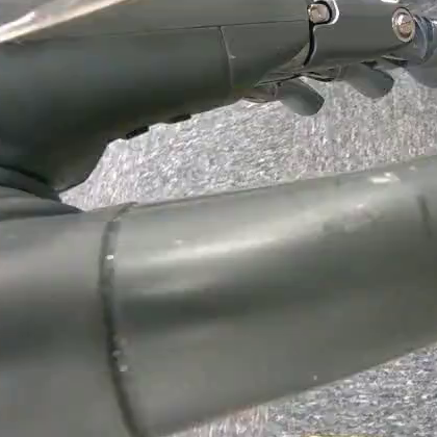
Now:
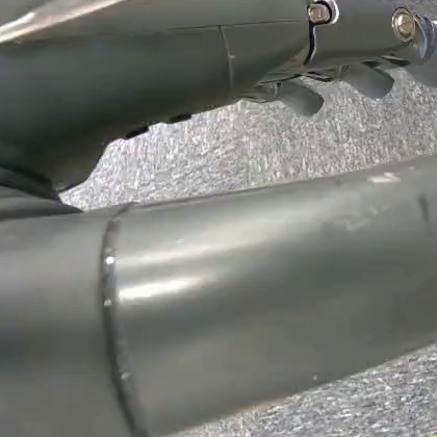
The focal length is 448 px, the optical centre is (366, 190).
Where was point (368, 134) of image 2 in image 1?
[426, 114]
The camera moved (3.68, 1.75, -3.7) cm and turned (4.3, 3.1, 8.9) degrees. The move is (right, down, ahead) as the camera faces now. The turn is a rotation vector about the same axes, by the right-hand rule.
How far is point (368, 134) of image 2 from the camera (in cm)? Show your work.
Same point in image 1: (426, 114)
Lens distortion: small
With the camera's turn undone = (426, 114) rotated by (-4.3, -3.1, -8.9) degrees = (391, 142)
Parallax in x = 391 - 368 = 23 px
Pixels from centre = 391 - 366 = 25 px
Depth = (focal length * move right - pixels from centre * move ahead) / parallax = (448 * 3.68 - 25 * (-3.7)) / 23 = (1648.64 - (-92.5)) / 23 = 1741.14 / 23 = 75.7 cm
